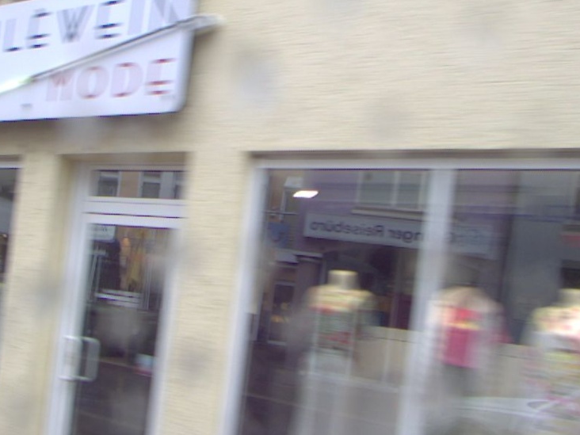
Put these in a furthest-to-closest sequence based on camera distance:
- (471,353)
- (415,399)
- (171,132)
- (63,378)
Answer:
(63,378) → (171,132) → (471,353) → (415,399)

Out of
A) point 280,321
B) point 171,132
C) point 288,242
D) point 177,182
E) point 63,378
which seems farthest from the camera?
point 280,321

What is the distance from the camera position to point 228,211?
16.4ft

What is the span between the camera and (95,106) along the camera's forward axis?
553 centimetres

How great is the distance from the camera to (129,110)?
5346 millimetres

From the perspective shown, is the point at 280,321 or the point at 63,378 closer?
the point at 63,378

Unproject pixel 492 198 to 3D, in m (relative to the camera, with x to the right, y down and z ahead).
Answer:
(1.27, -0.10, 5.16)

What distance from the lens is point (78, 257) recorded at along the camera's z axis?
5.96m

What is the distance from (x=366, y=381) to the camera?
5.39m

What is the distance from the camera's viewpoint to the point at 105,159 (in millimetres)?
5799

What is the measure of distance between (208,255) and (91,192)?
1468 millimetres

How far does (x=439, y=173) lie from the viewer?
449 cm

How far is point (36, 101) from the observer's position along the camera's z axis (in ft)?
19.3

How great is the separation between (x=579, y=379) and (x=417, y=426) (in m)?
0.88

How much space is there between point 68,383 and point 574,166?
3.75 m

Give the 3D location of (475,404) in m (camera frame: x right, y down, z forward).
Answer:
(1.12, 1.10, 4.76)

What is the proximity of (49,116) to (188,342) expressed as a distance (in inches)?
79.0

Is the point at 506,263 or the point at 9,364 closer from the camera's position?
the point at 9,364

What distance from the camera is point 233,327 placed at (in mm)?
4946

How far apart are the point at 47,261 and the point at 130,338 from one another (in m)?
5.04

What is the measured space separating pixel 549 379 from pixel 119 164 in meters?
3.35

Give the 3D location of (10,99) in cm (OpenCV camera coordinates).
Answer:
(-217, -87, 605)

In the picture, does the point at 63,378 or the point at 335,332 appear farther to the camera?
the point at 63,378
